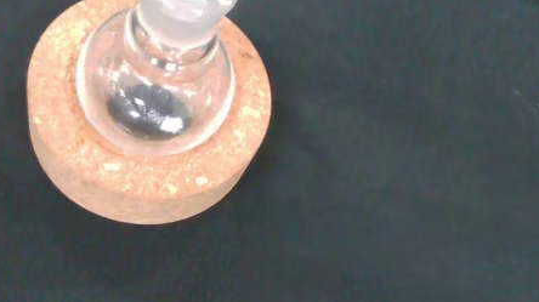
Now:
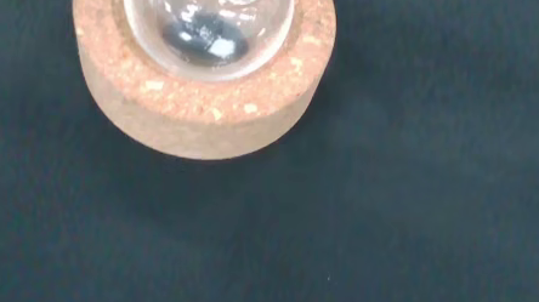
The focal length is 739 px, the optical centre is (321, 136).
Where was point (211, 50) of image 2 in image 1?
[162, 127]
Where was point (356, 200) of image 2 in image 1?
[296, 249]
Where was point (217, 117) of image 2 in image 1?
[172, 191]
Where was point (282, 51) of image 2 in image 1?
[225, 123]
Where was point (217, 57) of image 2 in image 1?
[168, 133]
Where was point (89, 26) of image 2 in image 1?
[45, 114]
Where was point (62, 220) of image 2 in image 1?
[28, 294]
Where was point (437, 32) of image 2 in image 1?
[356, 86]
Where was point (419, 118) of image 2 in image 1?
[345, 167]
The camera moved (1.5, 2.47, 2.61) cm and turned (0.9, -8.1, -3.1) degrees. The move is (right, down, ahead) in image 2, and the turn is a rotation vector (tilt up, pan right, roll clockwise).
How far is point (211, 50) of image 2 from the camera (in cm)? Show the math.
Match in image 1: (162, 127)
Lens distortion: small
Corrected for the turn = (162, 127) rotated by (-0.9, 8.1, 3.1) degrees = (269, 133)
Shift in y = 133 - 50 = 83 px
Pixels from centre = 133 - 136 = -3 px
Depth = (focal length * move down - pixels from centre * move ahead) / shift = (739 * 2.47 - (-3) * 2.61) / 83 = (1825.33 - (-7.83)) / 83 = 1833.16 / 83 = 22.1 cm
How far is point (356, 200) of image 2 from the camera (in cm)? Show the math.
Match in image 1: (296, 249)
Lens distortion: small
Corrected for the turn = (296, 249) rotated by (-0.9, 8.1, 3.1) degrees = (394, 263)
Shift in y = 263 - 200 = 63 px
Pixels from centre = 263 - 136 = 127 px
Depth = (focal length * move down - pixels from centre * move ahead) / shift = (739 * 2.47 - 127 * 2.61) / 63 = (1825.33 - 331.47) / 63 = 1493.86 / 63 = 23.7 cm
